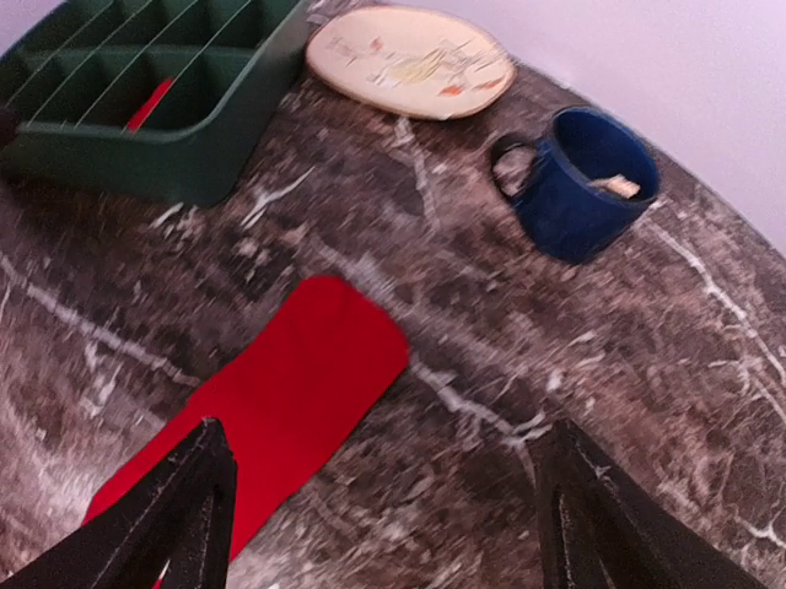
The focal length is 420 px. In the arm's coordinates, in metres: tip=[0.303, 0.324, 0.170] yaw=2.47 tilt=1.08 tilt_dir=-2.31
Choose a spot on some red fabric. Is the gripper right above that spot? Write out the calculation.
Red fabric: pixel (292, 395)
Where the gripper would land: (349, 477)
Error right in the image ≈ -0.033 m
Error up in the image ≈ 0.044 m
Image right, in the arm's axes = (cos(yaw), sin(yaw)) = (cos(2.47), sin(2.47)) = (-0.783, 0.622)
Image up, in the arm's axes = (-sin(yaw), cos(yaw)) = (-0.622, -0.783)
Move = error right * image right + error up * image up = -0.033 * (-0.783, 0.622) + 0.044 * (-0.622, -0.783) = (-0.002, -0.055) m
Goal = tip + move = (0.303, 0.324) + (-0.002, -0.055) = (0.301, 0.269) m
Length of the move = sqrt((-0.002)^2 + (-0.055)^2) = 0.055 m
Lined up (within 0.02 m)? 0.055 >= 0.02, so no
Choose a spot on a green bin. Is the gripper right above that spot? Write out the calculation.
Green bin: pixel (96, 58)
Where the gripper would land: (349, 477)
Error right in the image ≈ -0.249 m
Error up in the image ≈ 0.303 m
Image right, in the arm's axes = (cos(yaw), sin(yaw)) = (cos(2.47), sin(2.47)) = (-0.783, 0.622)
Image up, in the arm's axes = (-sin(yaw), cos(yaw)) = (-0.622, -0.783)
Move = error right * image right + error up * image up = -0.249 * (-0.783, 0.622) + 0.303 * (-0.622, -0.783) = (0.007, -0.392) m
Goal = tip + move = (0.303, 0.324) + (0.007, -0.392) = (0.310, -0.068) m
Length of the move = sqrt(0.007^2 + (-0.392)^2) = 0.392 m
Lined up (within 0.02 m)? 0.392 >= 0.02, so no
